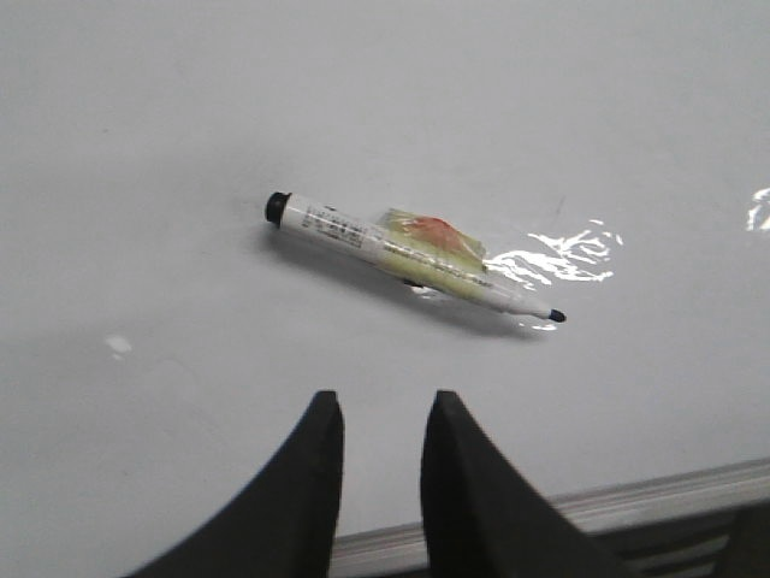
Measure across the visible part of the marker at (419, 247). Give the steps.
Actual span ≈ 3.0 cm
Endpoints: (409, 283), (429, 217)
Apparent span = √((429 - 409)² + (283 - 217)²) = 69 px
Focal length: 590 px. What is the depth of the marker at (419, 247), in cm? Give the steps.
Distance from the camera = focal length × actual span / apparent span = 590 × 3.0 / 69 = 25.7 cm
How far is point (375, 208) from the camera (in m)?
0.263
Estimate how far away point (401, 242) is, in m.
0.240
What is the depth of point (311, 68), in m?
0.259
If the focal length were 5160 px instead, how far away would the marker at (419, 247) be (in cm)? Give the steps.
Distance from the camera = focal length × actual span / apparent span = 5160 × 3.0 / 69 = 224.3 cm
